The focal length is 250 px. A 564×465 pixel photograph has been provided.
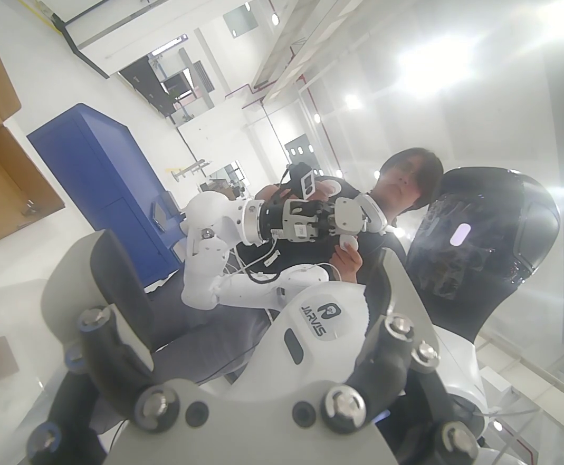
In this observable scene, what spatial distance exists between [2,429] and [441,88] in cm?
528.5

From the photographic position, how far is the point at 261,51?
6.125 metres

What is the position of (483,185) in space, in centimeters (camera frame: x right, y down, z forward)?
(29.4, -6.8, 38.8)

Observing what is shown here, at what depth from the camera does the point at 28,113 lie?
1798 millimetres

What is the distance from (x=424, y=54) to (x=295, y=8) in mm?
2586

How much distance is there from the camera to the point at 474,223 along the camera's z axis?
1.257 ft

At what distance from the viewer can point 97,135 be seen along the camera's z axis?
30.07 inches

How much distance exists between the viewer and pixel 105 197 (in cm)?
76.2

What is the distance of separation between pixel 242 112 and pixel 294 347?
694.7cm

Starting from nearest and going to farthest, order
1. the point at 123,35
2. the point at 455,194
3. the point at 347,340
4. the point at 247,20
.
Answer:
the point at 347,340, the point at 455,194, the point at 123,35, the point at 247,20

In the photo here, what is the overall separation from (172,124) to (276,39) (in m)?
3.066

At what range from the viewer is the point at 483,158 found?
4.024 metres

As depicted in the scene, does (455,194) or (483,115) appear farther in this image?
(483,115)

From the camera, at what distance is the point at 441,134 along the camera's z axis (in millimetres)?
4387

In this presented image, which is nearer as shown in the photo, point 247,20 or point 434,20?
point 434,20

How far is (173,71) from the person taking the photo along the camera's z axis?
17.723ft

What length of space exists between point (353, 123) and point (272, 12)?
2996 millimetres

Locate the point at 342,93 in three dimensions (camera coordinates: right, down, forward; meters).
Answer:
(1.324, -3.083, 5.754)

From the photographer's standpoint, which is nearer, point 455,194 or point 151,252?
point 455,194

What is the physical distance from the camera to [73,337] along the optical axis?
65 millimetres

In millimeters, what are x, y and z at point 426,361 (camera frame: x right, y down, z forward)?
(43, 39, 77)

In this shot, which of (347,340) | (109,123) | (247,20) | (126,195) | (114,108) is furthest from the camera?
(247,20)

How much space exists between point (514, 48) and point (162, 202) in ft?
14.256
